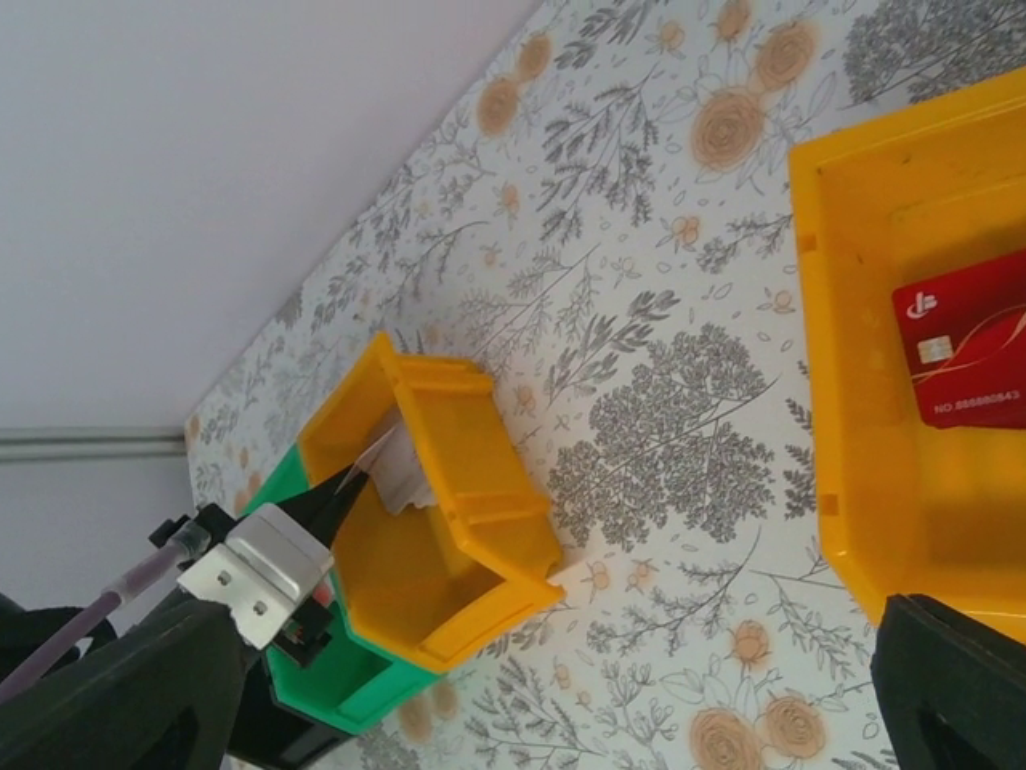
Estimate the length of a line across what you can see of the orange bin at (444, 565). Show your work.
Actual size ~ 19.6 cm
Opposite edges: (383, 334), (475, 651)
Size in pixels = sqrt((475 - 383)**2 + (651 - 334)**2) = 330 px
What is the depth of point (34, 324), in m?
0.58
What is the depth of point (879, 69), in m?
0.29
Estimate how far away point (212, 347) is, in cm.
70.3
